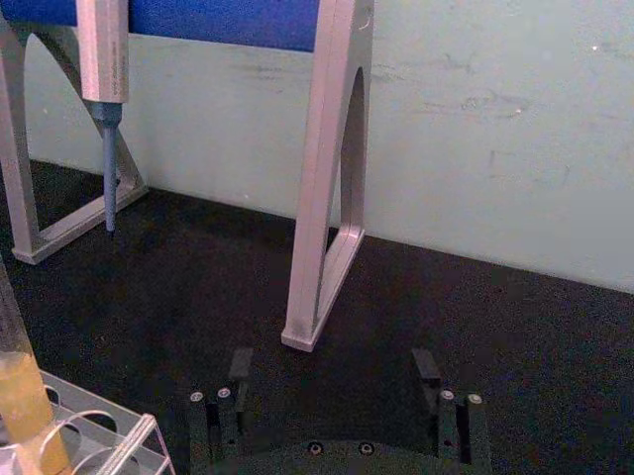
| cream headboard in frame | Nope. |
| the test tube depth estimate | 174 mm. |
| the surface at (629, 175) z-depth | 323 mm. |
